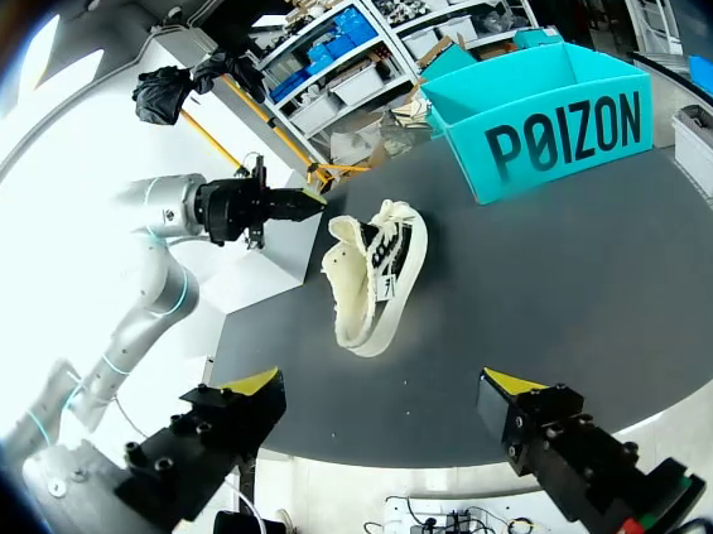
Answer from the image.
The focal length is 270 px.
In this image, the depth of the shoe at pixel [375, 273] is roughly 340mm.
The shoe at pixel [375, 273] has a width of 139mm.
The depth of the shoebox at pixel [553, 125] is 272mm.
